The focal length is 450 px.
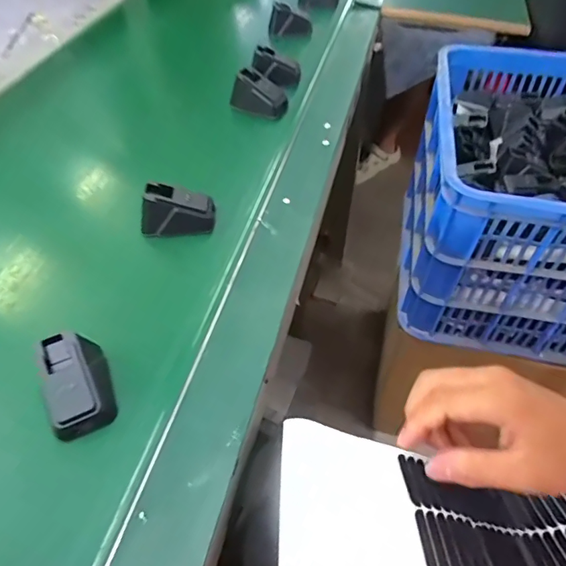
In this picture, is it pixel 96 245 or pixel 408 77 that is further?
pixel 96 245

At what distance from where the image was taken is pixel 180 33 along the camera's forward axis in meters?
1.049

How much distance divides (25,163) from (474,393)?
1179 millimetres

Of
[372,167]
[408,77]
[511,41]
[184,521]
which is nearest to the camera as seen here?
[184,521]

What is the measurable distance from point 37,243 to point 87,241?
12.7cm

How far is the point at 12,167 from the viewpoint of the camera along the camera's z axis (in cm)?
110.0

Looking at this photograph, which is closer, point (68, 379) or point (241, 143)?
point (68, 379)

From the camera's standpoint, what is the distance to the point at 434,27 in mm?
766

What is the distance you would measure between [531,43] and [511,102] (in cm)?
11.6

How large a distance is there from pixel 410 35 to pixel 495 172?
0.351 m

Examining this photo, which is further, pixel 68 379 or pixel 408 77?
pixel 408 77

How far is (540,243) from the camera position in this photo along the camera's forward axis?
21.67 inches

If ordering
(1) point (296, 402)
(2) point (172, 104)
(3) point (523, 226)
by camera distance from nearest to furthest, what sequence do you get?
(3) point (523, 226) → (1) point (296, 402) → (2) point (172, 104)

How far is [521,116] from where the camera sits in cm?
66.3

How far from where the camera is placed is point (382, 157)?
1554 millimetres

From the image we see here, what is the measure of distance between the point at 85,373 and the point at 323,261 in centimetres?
100.8

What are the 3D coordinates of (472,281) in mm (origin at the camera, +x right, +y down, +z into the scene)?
(264, -1, 625)

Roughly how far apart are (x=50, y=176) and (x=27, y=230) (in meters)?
0.153

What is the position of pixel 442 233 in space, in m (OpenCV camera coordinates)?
(0.205, -0.063, 0.576)

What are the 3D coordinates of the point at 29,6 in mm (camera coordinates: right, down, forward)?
(-514, -562, 911)

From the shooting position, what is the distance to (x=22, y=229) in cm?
116.0

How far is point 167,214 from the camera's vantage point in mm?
411

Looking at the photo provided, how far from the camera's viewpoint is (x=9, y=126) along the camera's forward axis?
1.057m
